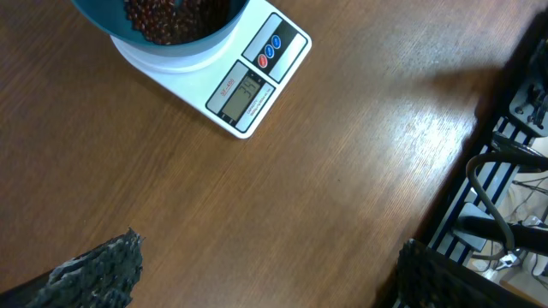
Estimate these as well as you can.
- 79 centimeters — is point x=504, y=208 closer than that to the camera?
- yep
- What's the straight distance from point x=259, y=192 over to point x=275, y=105? Roughly is fine.
- Around 11 centimeters.
- From where this photo was taken, how far away is point x=275, y=105? Roughly is fine.
- About 35 centimeters from the camera.
- What depth does the camera see point x=272, y=147 at? Roughly is fine.
- Its depth is about 34 centimeters.
- Give me the range from the camera to point x=259, y=192. Roughly is fine.
- It's 34 centimeters away.
- Depth to point x=517, y=125, please. Roughly is fine.
- Maybe 37 centimeters.
- Would you say point x=460, y=80 lies more than 70 centimeters from where the camera is?
- nope
- how far away is point x=427, y=293 from the camera in this shot
Roughly is fine.
- Its depth is about 8 centimeters.
